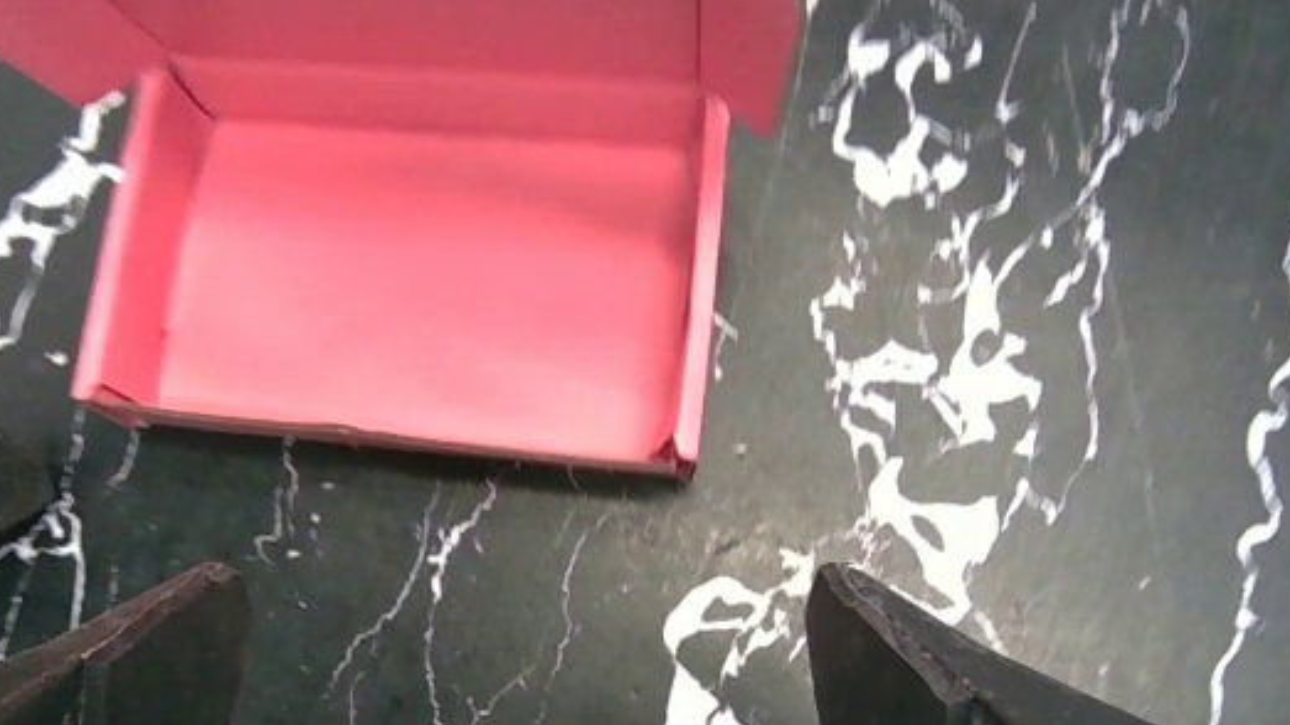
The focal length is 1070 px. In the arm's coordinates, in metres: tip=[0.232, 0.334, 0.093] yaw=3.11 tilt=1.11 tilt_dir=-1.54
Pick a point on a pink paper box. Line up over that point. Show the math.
Pink paper box: pixel (447, 48)
Going straight down, the gripper lands at: (583, 634)
Gap right in the image ≈ -0.023 m
Gap up in the image ≈ 0.115 m
Image right, in the arm's axes = (cos(yaw), sin(yaw)) = (cos(3.11), sin(3.11)) = (-1.000, 0.032)
Image up, in the arm's axes = (-sin(yaw), cos(yaw)) = (-0.032, -1.000)
Move = gap right · image right + gap up · image up = -0.023 · (-1.000, 0.032) + 0.115 · (-0.032, -1.000) = (0.019, -0.116) m
Target = tip + move = (0.232, 0.334) + (0.019, -0.116) = (0.251, 0.218) m
Length of the move = √(0.019² + (-0.116)²) = 0.118 m
Lined up before the move (within 0.02 m)? 0.118 ≥ 0.02, so no
